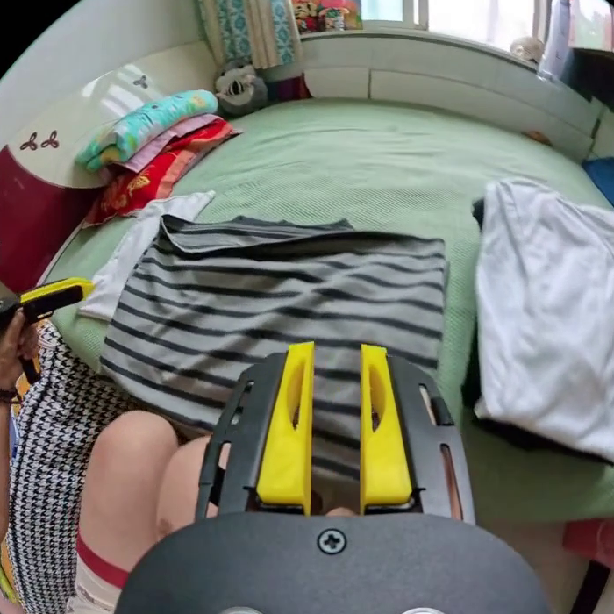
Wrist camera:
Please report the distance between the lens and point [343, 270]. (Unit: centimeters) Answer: 34.0
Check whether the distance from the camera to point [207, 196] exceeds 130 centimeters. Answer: Nope.
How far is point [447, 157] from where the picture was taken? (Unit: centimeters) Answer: 59.1
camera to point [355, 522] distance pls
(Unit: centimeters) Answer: 3.9
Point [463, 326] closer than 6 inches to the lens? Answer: Nope.
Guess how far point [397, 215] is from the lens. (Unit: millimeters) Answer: 429
